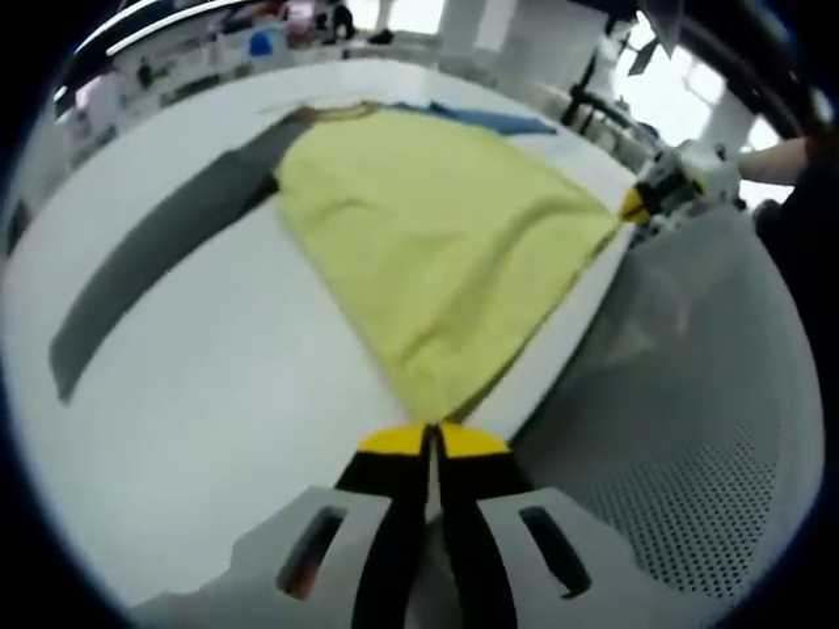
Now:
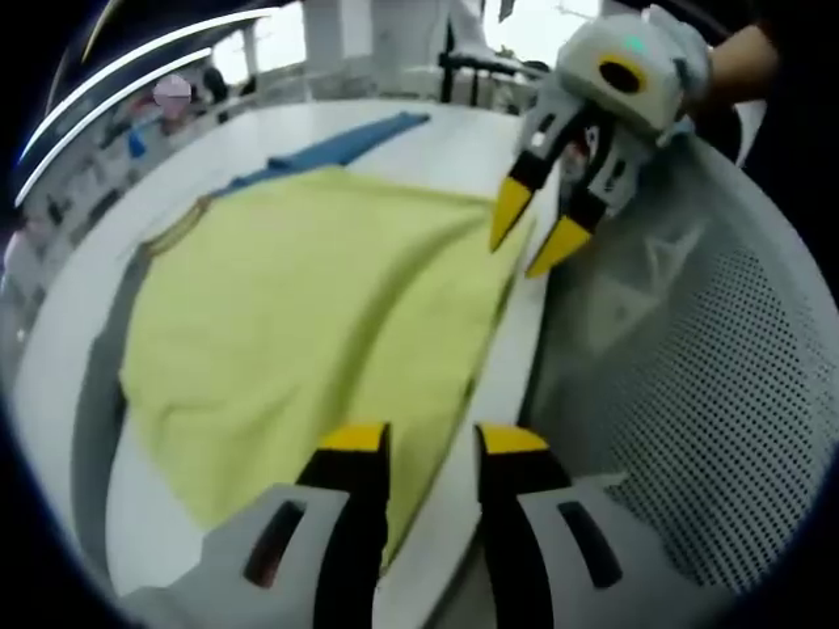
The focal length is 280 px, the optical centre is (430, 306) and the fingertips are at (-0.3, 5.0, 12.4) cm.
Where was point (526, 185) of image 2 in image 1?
[642, 199]
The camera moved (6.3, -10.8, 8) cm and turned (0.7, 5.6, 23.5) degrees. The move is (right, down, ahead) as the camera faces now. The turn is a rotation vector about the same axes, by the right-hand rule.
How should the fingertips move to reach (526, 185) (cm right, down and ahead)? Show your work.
Same point in image 1: (642, 199)
Lens distortion: too large to triangulate
Depth ≈ 14.7 cm
Right of the camera ≈ 5.6 cm
Down from the camera ≈ -7.1 cm
Offset = (right, down, depth) - fingertips = (5.6, -7.1, 14.7) - (-0.3, 5.0, 12.4) = (5.9, -12.1, 2.3) cm
Is that point where the fingertips would close? no
